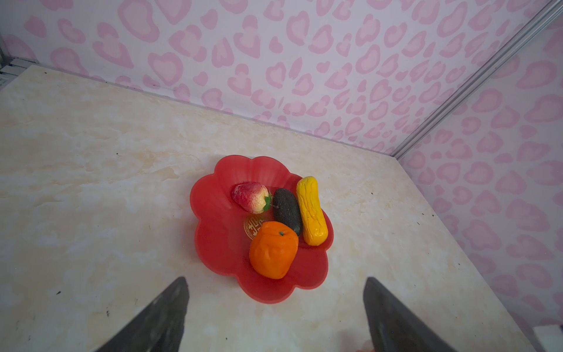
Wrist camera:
The horizontal direction the bowl at <227, 228> must move in the image to reach the yellow oblong fruit at <315, 230> is right.
Toward the small orange at <274, 243>, the yellow oblong fruit at <315, 230> needs a camera-frame move of 7.1 cm to the left, 0.2 cm down and 6.2 cm back.
